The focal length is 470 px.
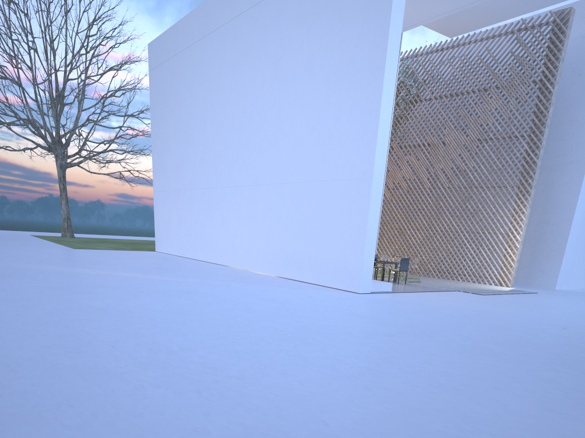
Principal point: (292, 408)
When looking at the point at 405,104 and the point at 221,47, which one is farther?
the point at 405,104

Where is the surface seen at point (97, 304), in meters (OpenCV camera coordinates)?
(-1.74, -0.92, 4.20)

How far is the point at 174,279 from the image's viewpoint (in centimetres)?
646

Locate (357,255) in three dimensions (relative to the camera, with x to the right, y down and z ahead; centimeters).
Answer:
(85, -198, 613)

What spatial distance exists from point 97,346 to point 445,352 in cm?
231

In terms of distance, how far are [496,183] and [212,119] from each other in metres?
5.27

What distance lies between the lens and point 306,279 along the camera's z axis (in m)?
7.08

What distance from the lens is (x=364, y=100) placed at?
562cm

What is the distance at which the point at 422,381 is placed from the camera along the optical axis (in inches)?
102

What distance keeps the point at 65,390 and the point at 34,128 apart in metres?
15.4

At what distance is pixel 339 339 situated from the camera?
347 centimetres

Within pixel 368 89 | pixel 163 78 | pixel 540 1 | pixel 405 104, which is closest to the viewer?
pixel 368 89

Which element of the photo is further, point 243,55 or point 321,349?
point 243,55

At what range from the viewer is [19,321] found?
335 centimetres

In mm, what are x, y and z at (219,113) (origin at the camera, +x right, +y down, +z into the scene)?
(-1297, -5242, 8370)

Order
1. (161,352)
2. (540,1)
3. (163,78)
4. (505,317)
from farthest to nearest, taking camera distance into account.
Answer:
1. (163,78)
2. (540,1)
3. (505,317)
4. (161,352)

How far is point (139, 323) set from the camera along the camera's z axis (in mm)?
3556

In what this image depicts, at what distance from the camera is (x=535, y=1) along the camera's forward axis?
6.63 m

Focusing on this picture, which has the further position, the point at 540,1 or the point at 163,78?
the point at 163,78

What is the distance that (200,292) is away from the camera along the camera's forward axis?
5348 millimetres

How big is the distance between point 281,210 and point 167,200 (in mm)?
4727

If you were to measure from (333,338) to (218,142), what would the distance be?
22.5 ft

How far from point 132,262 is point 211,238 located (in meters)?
1.71
